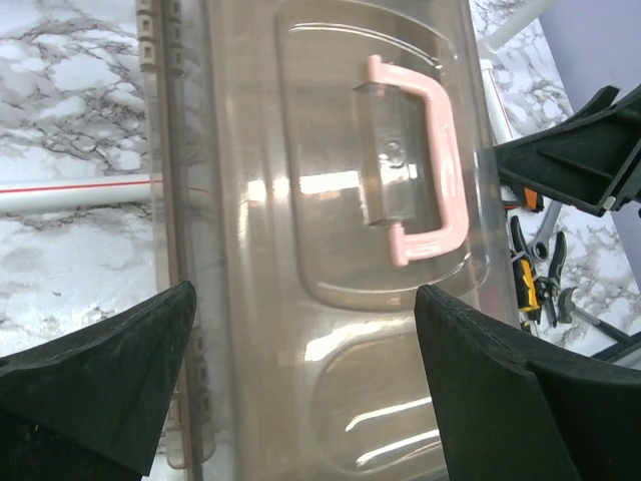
The estimated distance from the point at (x=36, y=69) to the lid at (x=306, y=291) is thirty-seven centimetres.
Measured in 3D, the distance from the point at (x=179, y=306) to the point at (x=447, y=172) is eighteen centimetres.
distance from the point at (x=444, y=251) to the point at (x=115, y=92) is roughly thirty-six centimetres
The point at (x=179, y=306) appears at a camera distance of thirteen centimetres.
The camera sees the lid at (x=306, y=291) at a depth of nineteen centimetres.
Measured from the camera, the point at (x=36, y=69) is thirty-seven centimetres away.
Between the point at (x=252, y=73) and the point at (x=170, y=341), the distance is fourteen centimetres.
